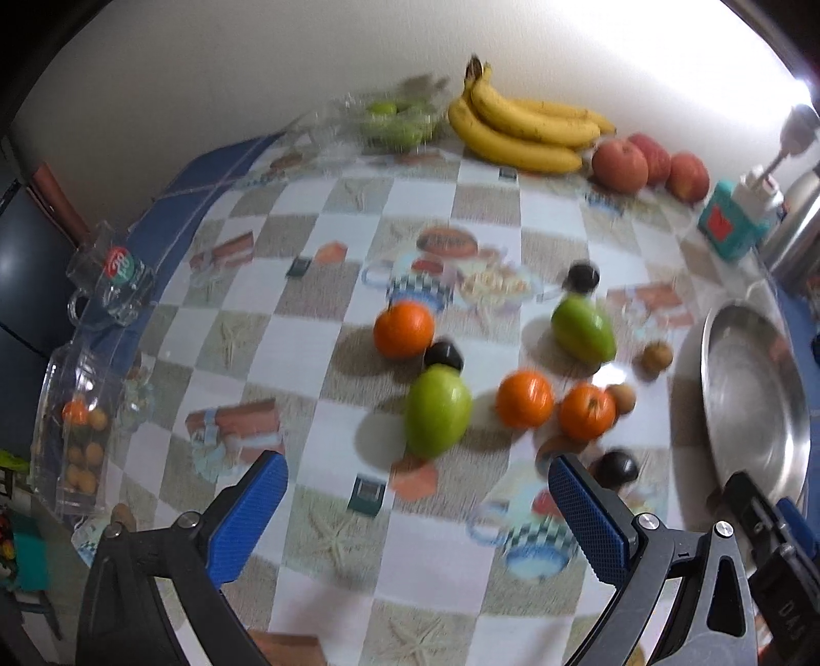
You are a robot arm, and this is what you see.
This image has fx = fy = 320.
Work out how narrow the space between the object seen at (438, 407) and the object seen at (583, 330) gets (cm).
Roughly 7.7 centimeters
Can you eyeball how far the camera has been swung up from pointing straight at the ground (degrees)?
Roughly 29°
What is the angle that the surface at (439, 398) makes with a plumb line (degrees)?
Roughly 85°
